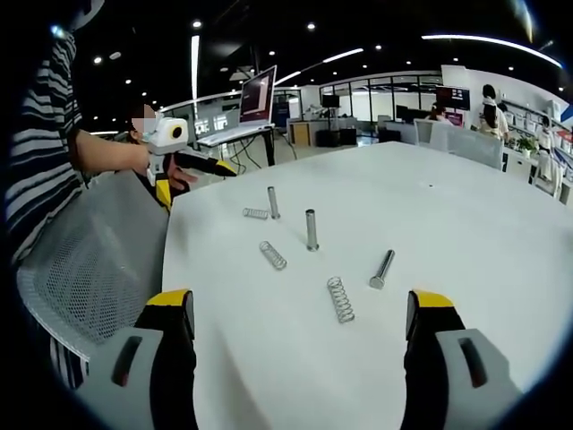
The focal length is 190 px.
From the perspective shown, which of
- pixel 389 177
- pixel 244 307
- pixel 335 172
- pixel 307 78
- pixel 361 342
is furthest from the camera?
pixel 307 78

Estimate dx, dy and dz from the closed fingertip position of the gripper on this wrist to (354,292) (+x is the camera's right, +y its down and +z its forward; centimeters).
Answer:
(6.0, 2.3, 5.6)

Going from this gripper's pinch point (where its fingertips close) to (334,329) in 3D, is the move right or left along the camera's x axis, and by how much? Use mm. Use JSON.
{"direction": "right", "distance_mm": 34}

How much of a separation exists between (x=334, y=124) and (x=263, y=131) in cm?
494.9

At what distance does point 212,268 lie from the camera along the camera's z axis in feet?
0.786

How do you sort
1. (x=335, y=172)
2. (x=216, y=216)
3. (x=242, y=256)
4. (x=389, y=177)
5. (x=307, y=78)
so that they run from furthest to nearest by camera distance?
(x=307, y=78)
(x=335, y=172)
(x=389, y=177)
(x=216, y=216)
(x=242, y=256)

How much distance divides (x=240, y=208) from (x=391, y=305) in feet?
1.116

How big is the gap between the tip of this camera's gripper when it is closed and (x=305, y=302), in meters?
0.063

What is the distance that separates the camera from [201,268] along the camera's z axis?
0.240m

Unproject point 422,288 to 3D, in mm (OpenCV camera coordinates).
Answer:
(143, 84, 163)

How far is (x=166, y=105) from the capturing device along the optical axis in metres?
4.154

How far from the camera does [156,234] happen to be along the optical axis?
13.13 inches

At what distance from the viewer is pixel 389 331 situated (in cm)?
13.2

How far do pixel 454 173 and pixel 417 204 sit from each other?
0.366 m

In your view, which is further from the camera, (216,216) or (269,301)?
(216,216)

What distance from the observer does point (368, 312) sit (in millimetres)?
156

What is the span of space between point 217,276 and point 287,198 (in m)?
0.241

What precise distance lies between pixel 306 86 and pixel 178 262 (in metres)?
6.156

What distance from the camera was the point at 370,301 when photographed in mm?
167

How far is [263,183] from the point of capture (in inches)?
20.95

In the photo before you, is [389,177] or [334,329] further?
[389,177]

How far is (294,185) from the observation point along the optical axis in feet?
1.577

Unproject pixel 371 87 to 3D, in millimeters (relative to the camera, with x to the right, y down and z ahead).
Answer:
(2381, -3824, 4546)

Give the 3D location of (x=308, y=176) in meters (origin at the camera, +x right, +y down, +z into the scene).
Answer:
(0.044, -0.105, 0.542)

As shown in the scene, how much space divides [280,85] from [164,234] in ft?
19.781

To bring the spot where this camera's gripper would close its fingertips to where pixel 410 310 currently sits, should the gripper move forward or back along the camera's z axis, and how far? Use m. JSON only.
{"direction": "back", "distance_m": 0.044}
